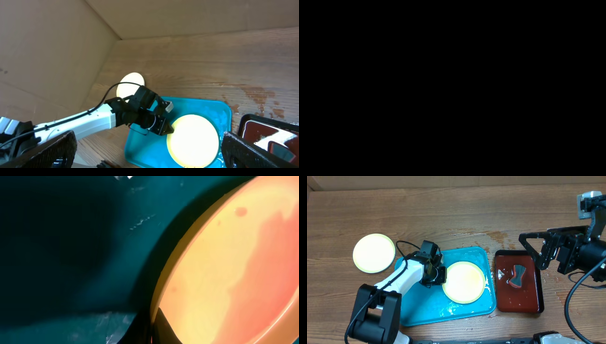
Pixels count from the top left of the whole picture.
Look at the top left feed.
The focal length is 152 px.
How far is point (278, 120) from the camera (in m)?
0.457
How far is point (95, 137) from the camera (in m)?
0.830
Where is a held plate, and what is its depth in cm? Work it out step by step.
Location: (194, 135)
Edge pixels: (166, 141), (218, 141)
Size in pixels = 218 - 166 = 52 px
Physical size ≈ 18.8 cm
Depth = focal length × physical size / size in pixels = 152 × 18.8 / 52 = 55.0 cm
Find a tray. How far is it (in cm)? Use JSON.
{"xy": [140, 149], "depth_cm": 64.9}
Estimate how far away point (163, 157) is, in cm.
58.3
